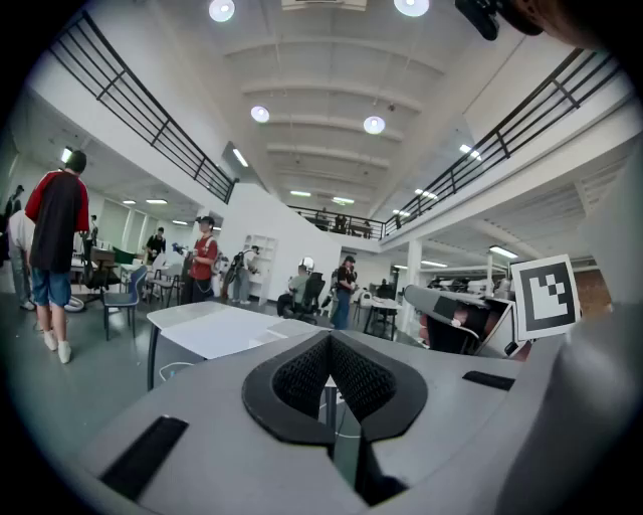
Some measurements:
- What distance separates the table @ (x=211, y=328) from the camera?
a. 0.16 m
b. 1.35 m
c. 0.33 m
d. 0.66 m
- d.
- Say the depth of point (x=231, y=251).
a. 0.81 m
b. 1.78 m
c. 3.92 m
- c.
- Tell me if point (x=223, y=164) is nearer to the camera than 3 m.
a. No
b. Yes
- a.
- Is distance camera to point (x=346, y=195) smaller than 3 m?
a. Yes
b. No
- b.
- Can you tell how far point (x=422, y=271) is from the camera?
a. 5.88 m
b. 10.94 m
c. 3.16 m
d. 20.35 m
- c.
